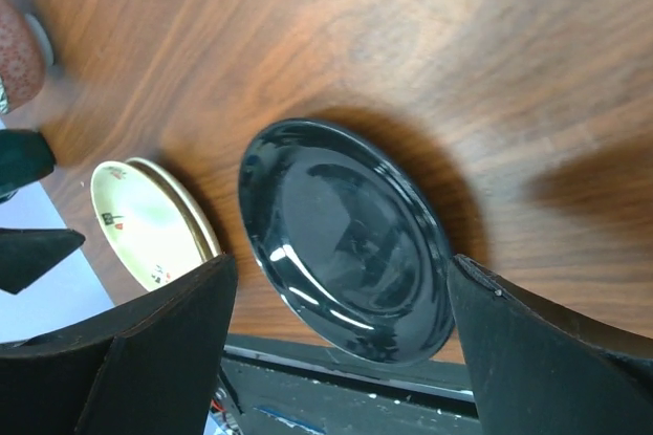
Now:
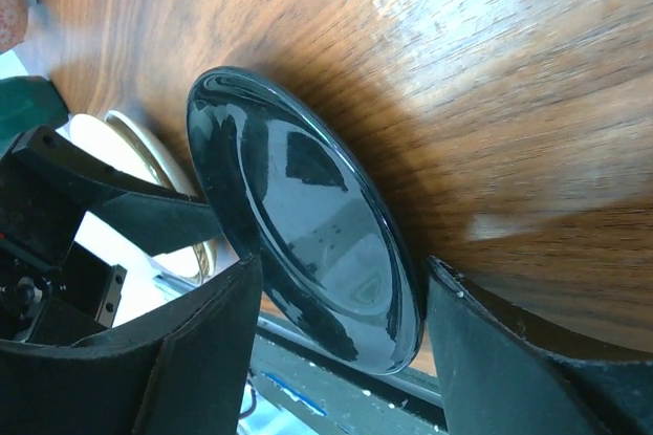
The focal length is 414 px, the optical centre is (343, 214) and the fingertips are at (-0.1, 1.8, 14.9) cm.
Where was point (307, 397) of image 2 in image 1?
[305, 421]
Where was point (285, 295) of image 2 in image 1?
[313, 310]
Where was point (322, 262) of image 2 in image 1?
[349, 274]
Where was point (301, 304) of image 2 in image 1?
[328, 315]
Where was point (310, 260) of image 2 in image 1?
[337, 273]
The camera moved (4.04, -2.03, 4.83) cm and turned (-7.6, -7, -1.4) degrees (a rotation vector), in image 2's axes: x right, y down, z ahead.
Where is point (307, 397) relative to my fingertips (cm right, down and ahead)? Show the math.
Match in image 1: (305, 421)
Lens distortion: small
Without the rotation = (305, 421) rotated by (7.6, 7, 1.4) degrees = (352, 355)
Parallax in x = 352 - 307 = 45 px
Pixels from centre = 352 - 343 = 9 px
Depth = (focal length × move right - pixels from centre × move ahead) / parallax = (414 × 4.04 - 9 × 4.83) / 45 = (1672.56 - 43.47) / 45 = 1629.09 / 45 = 36.2 cm
Right of the camera ≈ -3.2 cm
Down from the camera ≈ 16.2 cm
Offset = (right, down, depth) - fingertips = (-3.2, 16.2, 36.2) - (-0.1, 1.8, 14.9) = (-3.1, 14.4, 21.3) cm
If I closed now, would that point be between the fingertips? no
